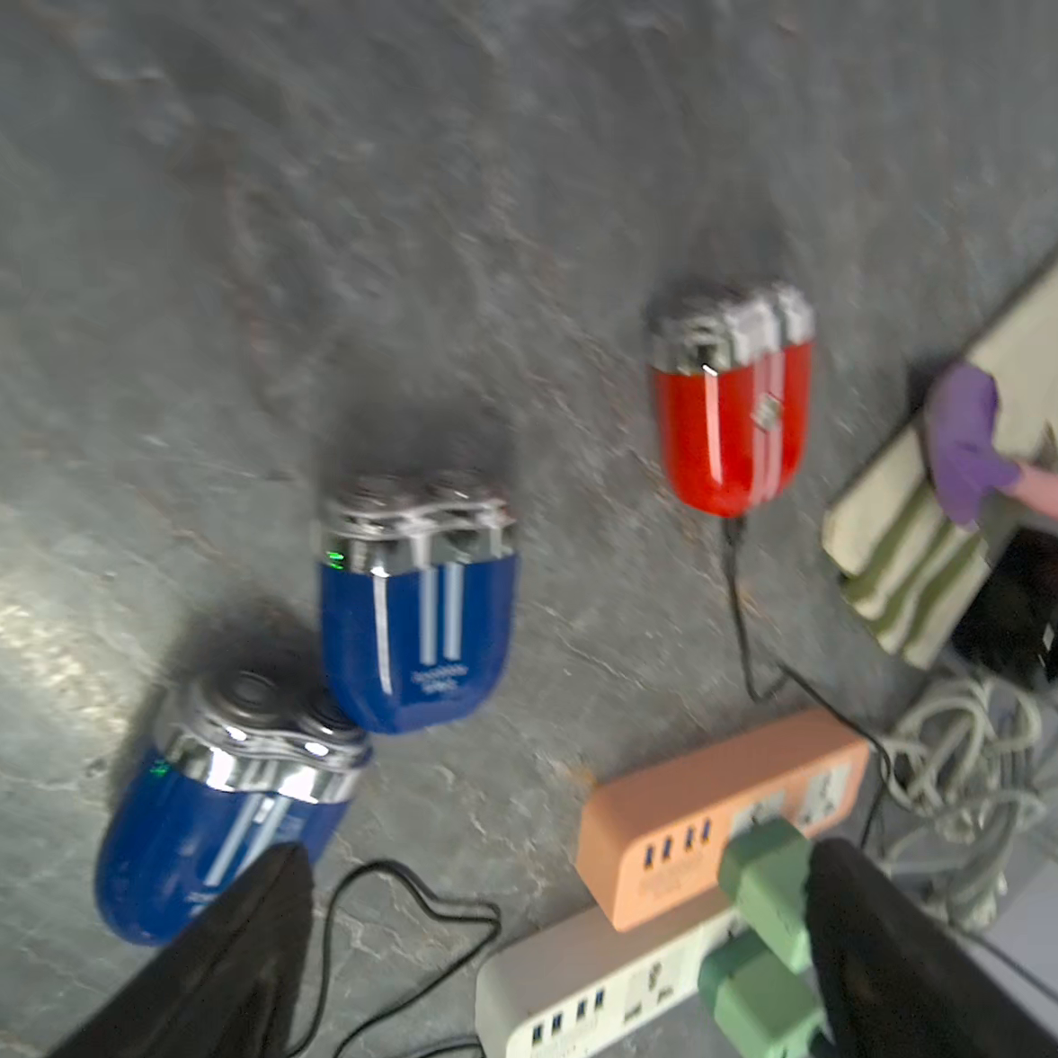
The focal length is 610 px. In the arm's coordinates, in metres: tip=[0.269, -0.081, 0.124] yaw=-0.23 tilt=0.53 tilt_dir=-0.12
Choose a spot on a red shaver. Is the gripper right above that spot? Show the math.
Red shaver: pixel (733, 350)
Where the gripper would land: (394, 630)
Offset right in the picture: about 0.111 m
Offset up in the picture: about 0.058 m
Picture right, in the arm's axes = (cos(yaw), sin(yaw)) = (cos(-0.23), sin(-0.23)) = (0.974, -0.228)
Picture up, in the arm's axes = (-sin(yaw), cos(yaw)) = (0.228, 0.974)
Move = offset right * picture right + offset up * picture up = 0.111 * (0.974, -0.228) + 0.058 * (0.228, 0.974) = (0.121, 0.031) m
New position = tip + move = (0.269, -0.081) + (0.121, 0.031) = (0.390, -0.050) m
Distance to move = sqrt(0.121^2 + 0.031^2) = 0.125 m
Lined up (within 0.02 m)? 0.125 >= 0.02, so no
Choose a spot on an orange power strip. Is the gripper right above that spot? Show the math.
Orange power strip: pixel (661, 822)
Where the gripper would land: (394, 630)
Offset right in the picture: about 0.100 m
Offset up in the picture: about -0.121 m
Picture right, in the arm's axes = (cos(yaw), sin(yaw)) = (cos(-0.23), sin(-0.23)) = (0.974, -0.228)
Picture up, in the arm's axes = (-sin(yaw), cos(yaw)) = (0.228, 0.974)
Move = offset right * picture right + offset up * picture up = 0.100 * (0.974, -0.228) + (-0.121) * (0.228, 0.974) = (0.070, -0.141) m
New position = tip + move = (0.269, -0.081) + (0.070, -0.141) = (0.339, -0.222) m
Distance to move = sqrt(0.070^2 + (-0.141)^2) = 0.157 m
Lined up (within 0.02 m)? 0.157 >= 0.02, so no
